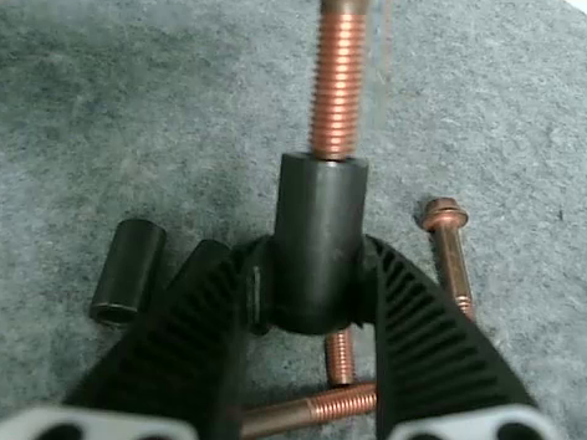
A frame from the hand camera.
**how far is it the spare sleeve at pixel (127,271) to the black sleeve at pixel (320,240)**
9.9 centimeters.

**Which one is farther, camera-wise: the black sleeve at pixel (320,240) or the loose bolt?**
The loose bolt.

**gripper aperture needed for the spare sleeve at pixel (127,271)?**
1.9 centimeters.

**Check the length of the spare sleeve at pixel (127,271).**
3.6 centimeters.

